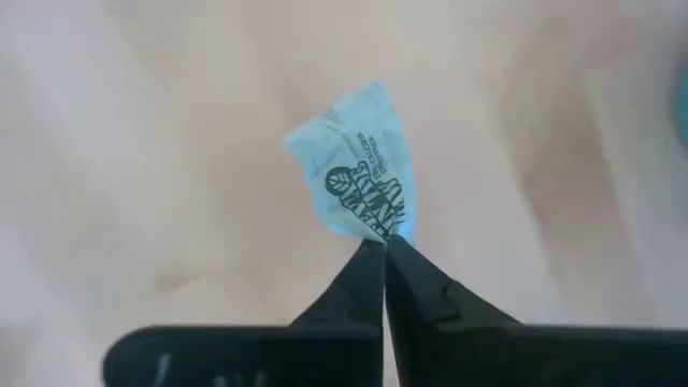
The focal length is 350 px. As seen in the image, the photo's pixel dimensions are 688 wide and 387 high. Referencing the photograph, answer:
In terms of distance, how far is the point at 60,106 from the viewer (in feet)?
0.473

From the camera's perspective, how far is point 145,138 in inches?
5.89

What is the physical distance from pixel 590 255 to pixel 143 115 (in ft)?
0.736

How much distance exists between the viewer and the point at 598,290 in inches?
7.18

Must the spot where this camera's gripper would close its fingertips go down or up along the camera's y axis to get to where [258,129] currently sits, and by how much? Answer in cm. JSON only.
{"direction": "up", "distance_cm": 4.7}

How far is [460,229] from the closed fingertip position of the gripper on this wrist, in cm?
7.6

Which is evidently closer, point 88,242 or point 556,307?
point 88,242

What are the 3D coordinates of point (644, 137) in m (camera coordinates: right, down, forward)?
(0.147, -0.028, 0.168)

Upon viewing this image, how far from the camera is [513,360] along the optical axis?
0.118ft

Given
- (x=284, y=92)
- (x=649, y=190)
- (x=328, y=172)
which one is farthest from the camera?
(x=649, y=190)

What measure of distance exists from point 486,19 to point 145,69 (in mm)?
147

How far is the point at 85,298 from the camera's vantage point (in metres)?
0.161

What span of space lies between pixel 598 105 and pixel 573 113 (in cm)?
1.3

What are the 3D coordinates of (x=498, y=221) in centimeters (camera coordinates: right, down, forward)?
(7.6, 1.4, 17.0)

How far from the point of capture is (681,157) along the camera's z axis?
17.2 cm

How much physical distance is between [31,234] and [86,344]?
2.26 inches

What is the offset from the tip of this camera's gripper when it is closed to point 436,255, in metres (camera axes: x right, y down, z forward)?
(0.036, 0.011, 0.062)

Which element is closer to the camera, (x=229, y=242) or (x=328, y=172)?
(x=328, y=172)

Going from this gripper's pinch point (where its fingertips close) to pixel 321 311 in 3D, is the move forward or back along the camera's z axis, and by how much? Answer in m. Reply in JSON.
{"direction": "back", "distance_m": 0.049}

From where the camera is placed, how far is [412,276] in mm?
73

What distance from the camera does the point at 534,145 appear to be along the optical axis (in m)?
0.165

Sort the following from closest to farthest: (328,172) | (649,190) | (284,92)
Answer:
1. (328,172)
2. (284,92)
3. (649,190)

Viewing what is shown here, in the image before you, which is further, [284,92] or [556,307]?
[556,307]

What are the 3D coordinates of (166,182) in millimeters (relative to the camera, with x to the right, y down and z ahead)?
(-78, -5, 154)

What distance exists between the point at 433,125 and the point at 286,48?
0.073m

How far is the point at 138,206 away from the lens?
0.155 m
